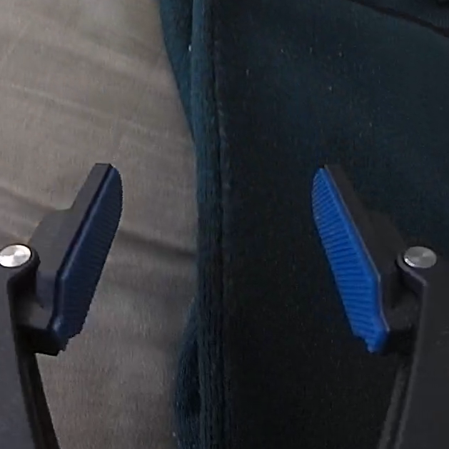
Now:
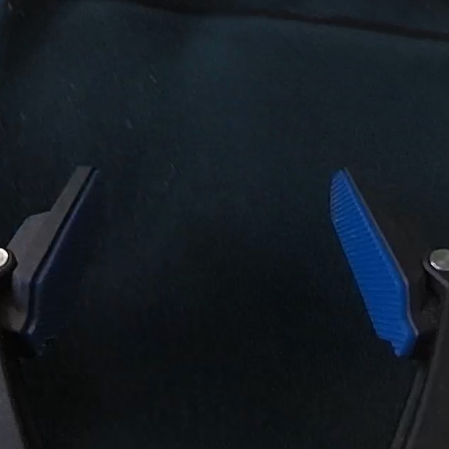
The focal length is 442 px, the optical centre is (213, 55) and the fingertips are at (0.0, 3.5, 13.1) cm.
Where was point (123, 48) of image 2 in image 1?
[313, 30]
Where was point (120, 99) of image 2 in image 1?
[319, 70]
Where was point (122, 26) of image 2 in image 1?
[309, 4]
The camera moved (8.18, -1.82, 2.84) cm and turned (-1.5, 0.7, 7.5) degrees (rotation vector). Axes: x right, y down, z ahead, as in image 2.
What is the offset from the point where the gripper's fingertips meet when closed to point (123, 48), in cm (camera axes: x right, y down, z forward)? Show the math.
In image 1: (313, 30)
Lens distortion: small
Corrected for the turn = (313, 30) rotated by (1.5, -0.7, -7.5) degrees = (303, 6)
Shift in x = 303 - 123 = 180 px
Pixels from centre = 303 - 213 = 90 px
Depth = (focal length * move right - pixels from centre * move ahead) / shift = (442 * 8.18 - 90 * 2.84) / 180 = (3615.56 - 255.6) / 180 = 3359.96 / 180 = 18.7 cm
Right of the camera = (x - centre x) * depth / focal length = (123 - 213) * 18.7 / 442 = -3.8 cm
Down from the camera = (y - centre y) * depth / focal length = (48 - 55) * 18.7 / 442 = -0.3 cm
Offset = (right, down, depth) - fingertips = (-3.8, -0.3, 18.7) - (0.0, 3.5, 13.1) = (-3.8, -3.8, 5.6) cm
Is that point where the fingertips would close? no
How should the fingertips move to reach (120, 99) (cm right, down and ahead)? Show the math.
In image 1: (319, 70)
Lens distortion: small
Corrected for the turn = (319, 70) rotated by (1.5, -0.7, -7.5) degrees = (314, 45)
Shift in x = 314 - 120 = 194 px
Pixels from centre = 314 - 213 = 101 px
Depth = (focal length * move right - pixels from centre * move ahead) / shift = (442 * 8.18 - 101 * 2.84) / 194 = (3615.56 - 286.84) / 194 = 3328.72 / 194 = 17.2 cm
Right of the camera = (x - centre x) * depth / focal length = (120 - 213) * 17.2 / 442 = -3.6 cm
Down from the camera = (y - centre y) * depth / focal length = (99 - 55) * 17.2 / 442 = 1.7 cm
Offset = (right, down, depth) - fingertips = (-3.6, 1.7, 17.2) - (0.0, 3.5, 13.1) = (-3.6, -1.8, 4.1) cm
Is that point where the fingertips would close? no
